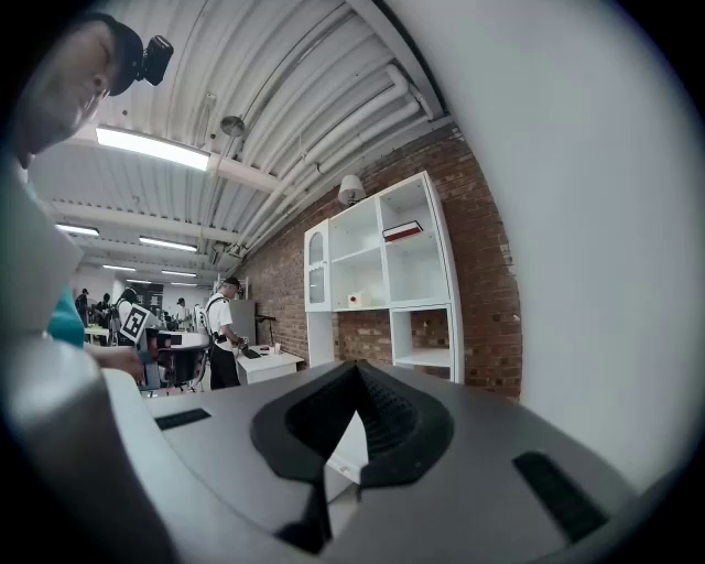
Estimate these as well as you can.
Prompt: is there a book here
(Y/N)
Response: Y.

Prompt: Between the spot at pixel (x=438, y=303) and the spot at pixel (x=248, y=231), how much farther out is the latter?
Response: 176.4 centimeters.

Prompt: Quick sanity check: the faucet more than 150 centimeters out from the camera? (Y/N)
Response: I can't answer that: there isn't a faucet in the photo.

